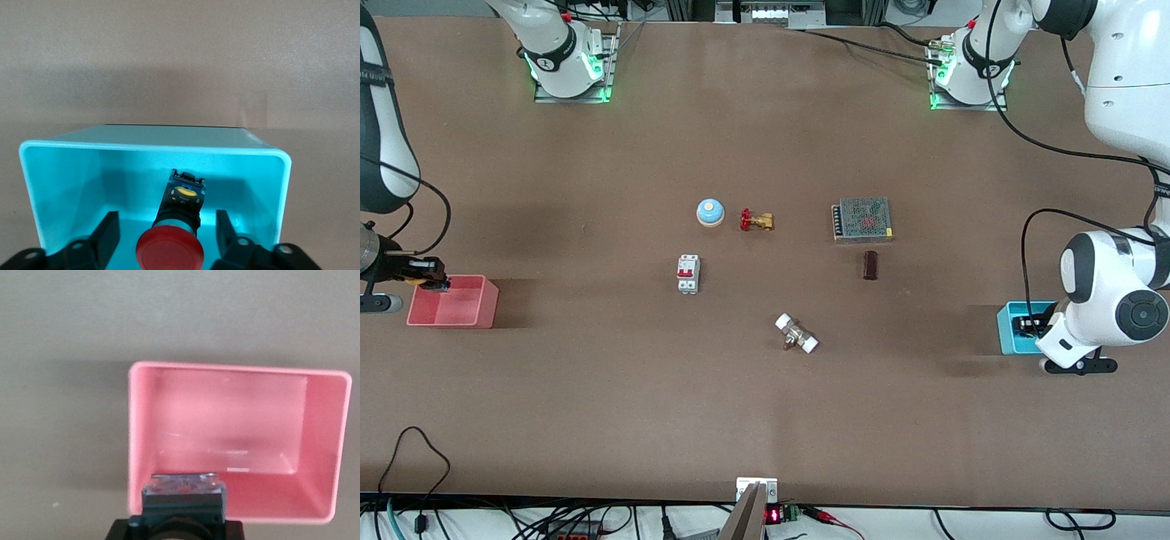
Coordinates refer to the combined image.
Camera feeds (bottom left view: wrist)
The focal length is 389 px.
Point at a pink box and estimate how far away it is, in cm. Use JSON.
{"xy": [323, 452], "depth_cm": 29.0}
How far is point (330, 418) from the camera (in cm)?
27.9
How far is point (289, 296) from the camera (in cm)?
31.2
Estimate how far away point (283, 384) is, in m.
0.324
